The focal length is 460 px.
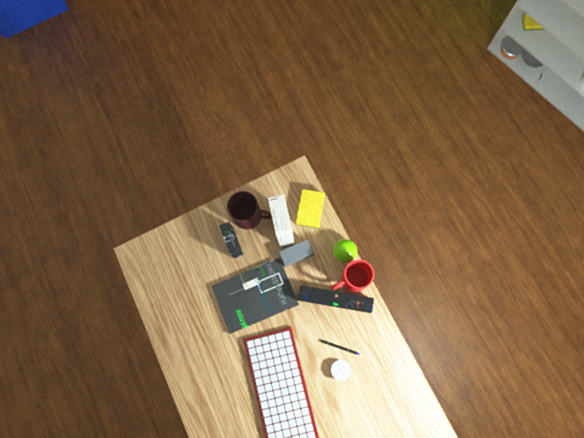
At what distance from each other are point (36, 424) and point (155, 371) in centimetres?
52.8

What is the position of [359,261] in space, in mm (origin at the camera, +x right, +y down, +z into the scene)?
(165, 104, 1150)

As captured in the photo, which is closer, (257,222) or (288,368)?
(288,368)

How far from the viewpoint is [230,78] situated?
2180mm

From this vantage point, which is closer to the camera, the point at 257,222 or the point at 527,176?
the point at 257,222

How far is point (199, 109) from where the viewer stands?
2.150 m

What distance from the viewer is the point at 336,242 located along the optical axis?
126.5 centimetres

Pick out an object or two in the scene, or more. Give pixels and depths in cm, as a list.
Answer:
- mug (245,209): 129.1 cm
- sponge (310,209): 126.0 cm
- keyboard (280,385): 117.0 cm

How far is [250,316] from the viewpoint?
1216 millimetres

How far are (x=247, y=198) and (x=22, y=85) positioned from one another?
164.2 centimetres

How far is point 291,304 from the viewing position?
4.001ft

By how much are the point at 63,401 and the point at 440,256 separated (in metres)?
1.665

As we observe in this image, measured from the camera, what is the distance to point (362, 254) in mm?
1968

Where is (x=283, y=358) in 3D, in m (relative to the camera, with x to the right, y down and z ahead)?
(-0.022, 0.356, 1.185)

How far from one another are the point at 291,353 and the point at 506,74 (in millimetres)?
1676

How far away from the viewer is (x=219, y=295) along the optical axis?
4.041 feet

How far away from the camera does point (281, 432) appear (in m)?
1.145
